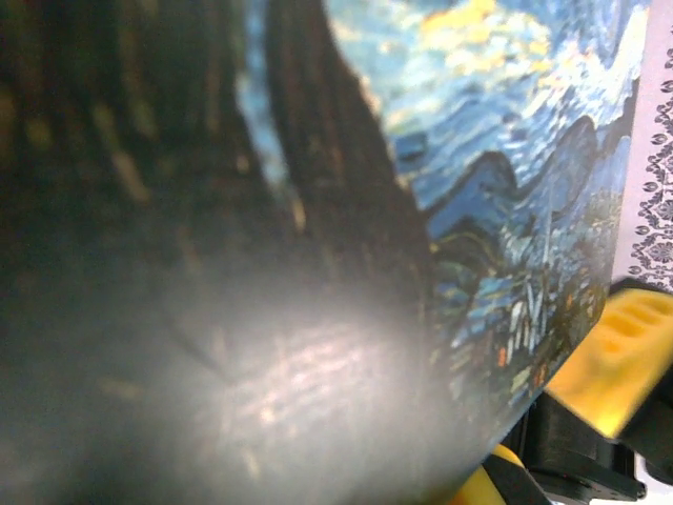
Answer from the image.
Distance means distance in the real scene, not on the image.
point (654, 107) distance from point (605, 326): 0.502 metres
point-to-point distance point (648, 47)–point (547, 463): 0.466 metres
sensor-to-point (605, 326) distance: 0.130 metres
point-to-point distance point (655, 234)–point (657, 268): 0.050 metres
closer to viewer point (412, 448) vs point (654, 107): point (412, 448)
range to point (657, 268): 0.546 metres
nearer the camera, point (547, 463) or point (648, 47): point (547, 463)
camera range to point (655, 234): 0.533 metres
